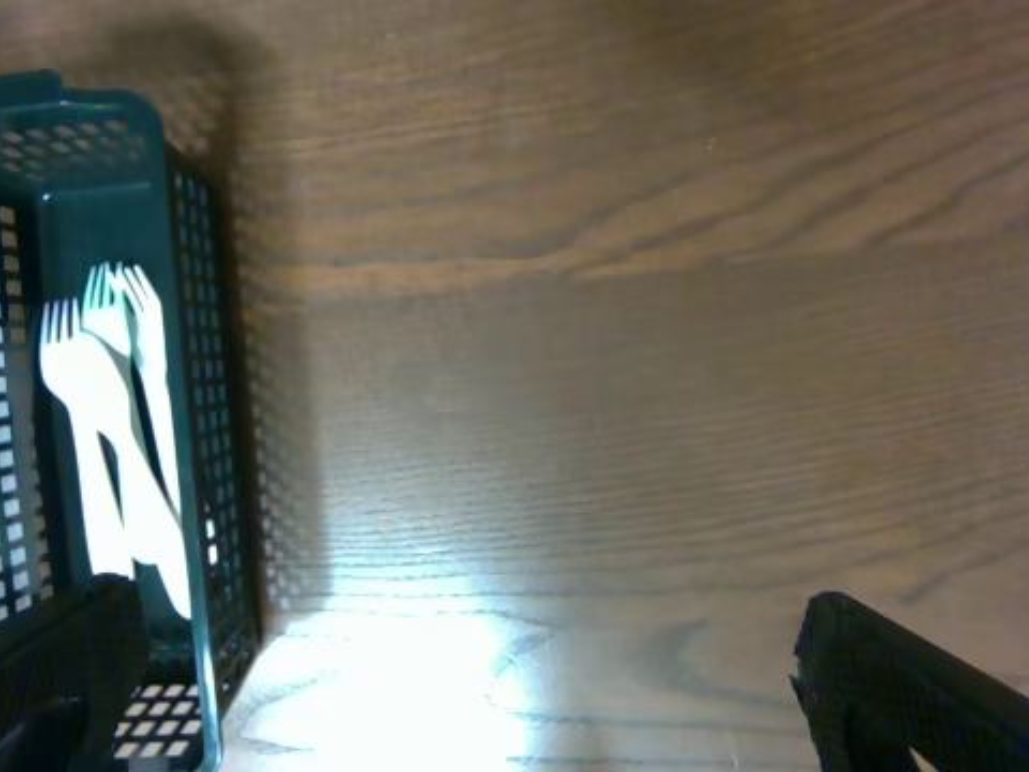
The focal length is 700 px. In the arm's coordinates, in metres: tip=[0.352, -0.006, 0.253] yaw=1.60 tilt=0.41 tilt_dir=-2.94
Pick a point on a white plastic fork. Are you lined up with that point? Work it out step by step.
White plastic fork: at (65, 344)
Spot straight below the gripper: (505, 439)
Error right in the picture ≈ -0.225 m
Error up in the picture ≈ 0.049 m
Picture right, in the arm's axes = (cos(yaw), sin(yaw)) = (cos(1.60), sin(1.60)) = (-0.029, 1.000)
Picture up, in the arm's axes = (-sin(yaw), cos(yaw)) = (-1.000, -0.029)
Move = error right × picture right + error up × picture up = -0.225 × (-0.029, 1.000) + 0.049 × (-1.000, -0.029) = (-0.042, -0.226) m
Goal = tip + move = (0.352, -0.006) + (-0.042, -0.226) = (0.310, -0.232) m
Distance to move = √((-0.042)² + (-0.226)²) = 0.230 m
Lined up (within 0.02 m)? 0.230 ≥ 0.02, so no
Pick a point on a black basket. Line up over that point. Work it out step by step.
Black basket: at (35, 185)
Spot straight below the gripper: (505, 439)
Error right in the picture ≈ -0.240 m
Error up in the picture ≈ 0.129 m
Picture right, in the arm's axes = (cos(yaw), sin(yaw)) = (cos(1.60), sin(1.60)) = (-0.029, 1.000)
Picture up, in the arm's axes = (-sin(yaw), cos(yaw)) = (-1.000, -0.029)
Move = error right × picture right + error up × picture up = -0.240 × (-0.029, 1.000) + 0.129 × (-1.000, -0.029) = (-0.122, -0.244) m
Goal = tip + move = (0.352, -0.006) + (-0.122, -0.244) = (0.230, -0.250) m
Distance to move = √((-0.122)² + (-0.244)²) = 0.273 m
Lined up to begin with (within 0.02 m)? 0.273 ≥ 0.02, so no
